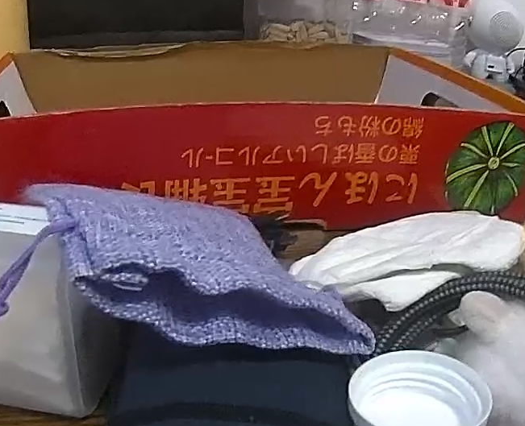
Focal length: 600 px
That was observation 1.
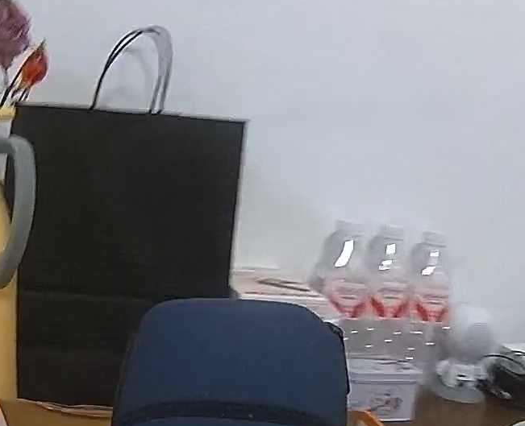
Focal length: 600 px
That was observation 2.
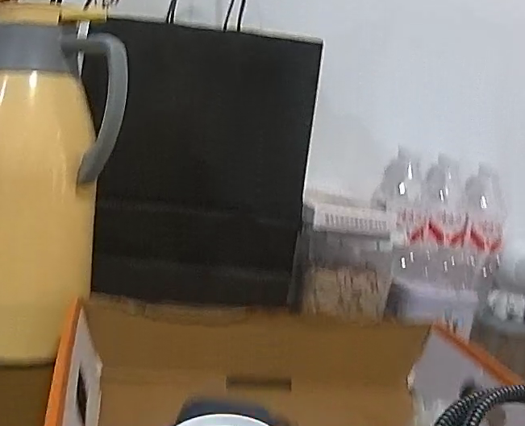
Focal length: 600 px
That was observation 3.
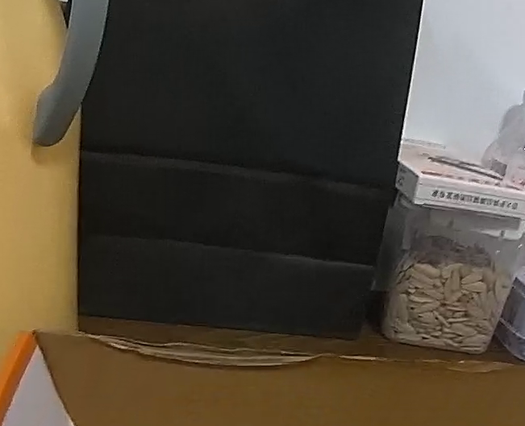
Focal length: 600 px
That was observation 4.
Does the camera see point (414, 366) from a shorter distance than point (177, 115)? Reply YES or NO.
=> YES
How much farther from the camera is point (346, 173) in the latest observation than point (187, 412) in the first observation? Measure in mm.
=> 304mm
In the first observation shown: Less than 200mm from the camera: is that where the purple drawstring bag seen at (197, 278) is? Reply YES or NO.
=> YES
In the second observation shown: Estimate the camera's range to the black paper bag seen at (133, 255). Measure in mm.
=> 634mm
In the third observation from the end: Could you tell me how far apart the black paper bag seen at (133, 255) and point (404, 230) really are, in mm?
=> 384mm
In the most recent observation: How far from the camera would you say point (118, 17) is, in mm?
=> 416mm
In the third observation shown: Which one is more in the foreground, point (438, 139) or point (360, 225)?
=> point (360, 225)
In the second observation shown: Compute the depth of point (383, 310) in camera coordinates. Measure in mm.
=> 770mm
